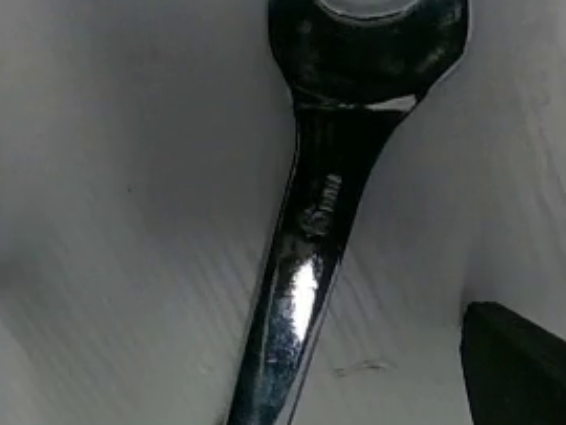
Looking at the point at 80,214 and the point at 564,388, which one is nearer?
the point at 564,388

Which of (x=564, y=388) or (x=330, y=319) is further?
(x=330, y=319)

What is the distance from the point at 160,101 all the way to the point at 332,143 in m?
0.030

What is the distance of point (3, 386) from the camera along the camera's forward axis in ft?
0.553

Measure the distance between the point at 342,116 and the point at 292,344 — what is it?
1.86 inches

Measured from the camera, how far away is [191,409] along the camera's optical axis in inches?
6.68

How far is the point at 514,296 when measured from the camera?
15.6 cm

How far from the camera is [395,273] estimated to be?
155mm

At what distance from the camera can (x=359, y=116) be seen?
138 mm

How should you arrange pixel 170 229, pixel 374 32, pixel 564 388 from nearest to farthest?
pixel 564 388 → pixel 374 32 → pixel 170 229

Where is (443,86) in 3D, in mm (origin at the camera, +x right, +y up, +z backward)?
(27, 21, -139)

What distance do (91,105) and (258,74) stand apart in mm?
30

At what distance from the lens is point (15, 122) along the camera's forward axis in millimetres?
144

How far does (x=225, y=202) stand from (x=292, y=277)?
1.9 centimetres

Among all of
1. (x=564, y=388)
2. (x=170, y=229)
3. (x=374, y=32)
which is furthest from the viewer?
(x=170, y=229)

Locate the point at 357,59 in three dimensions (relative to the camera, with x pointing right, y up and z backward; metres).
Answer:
(0.012, 0.025, -0.134)

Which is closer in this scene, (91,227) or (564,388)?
(564,388)

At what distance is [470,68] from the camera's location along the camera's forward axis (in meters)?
0.137

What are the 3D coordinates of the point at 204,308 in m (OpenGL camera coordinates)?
(-0.015, -0.019, -0.159)

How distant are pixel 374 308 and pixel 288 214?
2.7 centimetres

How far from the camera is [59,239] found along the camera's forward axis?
0.504ft

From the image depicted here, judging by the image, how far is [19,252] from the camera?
15.5cm

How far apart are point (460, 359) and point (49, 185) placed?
0.086 meters
